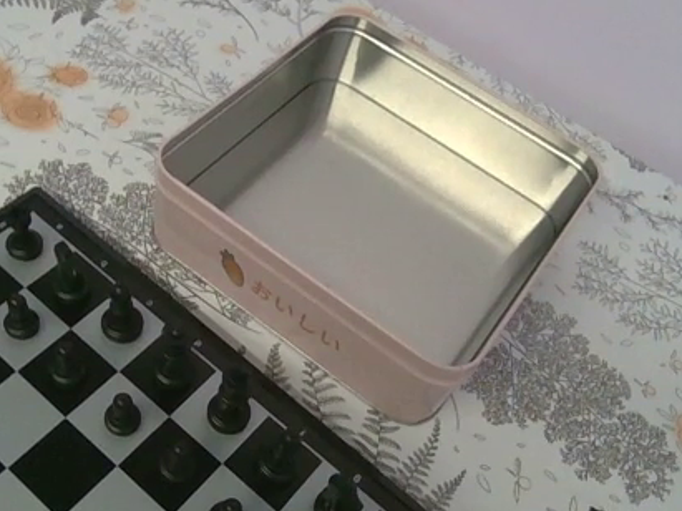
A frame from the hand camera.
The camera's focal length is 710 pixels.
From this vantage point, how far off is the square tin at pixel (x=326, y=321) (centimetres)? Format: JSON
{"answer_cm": 33.4}
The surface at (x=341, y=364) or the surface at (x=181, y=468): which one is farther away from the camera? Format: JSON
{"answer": "surface at (x=341, y=364)"}
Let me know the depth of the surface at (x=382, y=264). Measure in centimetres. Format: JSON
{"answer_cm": 41.0}
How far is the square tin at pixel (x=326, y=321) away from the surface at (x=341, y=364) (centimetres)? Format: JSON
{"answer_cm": 2.5}
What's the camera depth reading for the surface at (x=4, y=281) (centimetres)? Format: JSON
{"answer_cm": 32.1}
